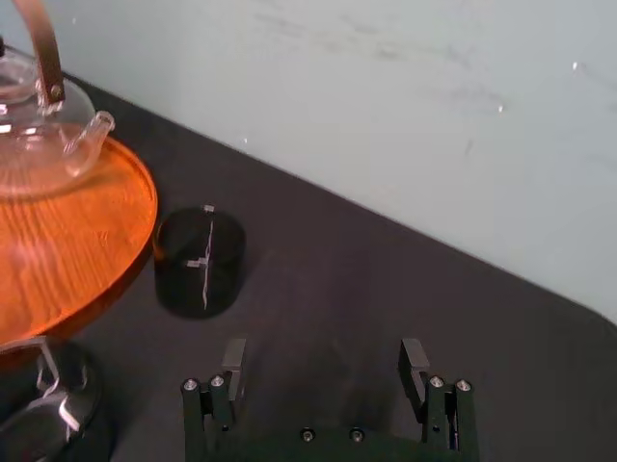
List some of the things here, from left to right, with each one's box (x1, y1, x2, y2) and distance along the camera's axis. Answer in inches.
1. round orange wooden tray: [0, 139, 157, 346], 11.7 in
2. clear glass teapot: [0, 0, 114, 197], 12.4 in
3. black cup: [153, 206, 246, 319], 12.6 in

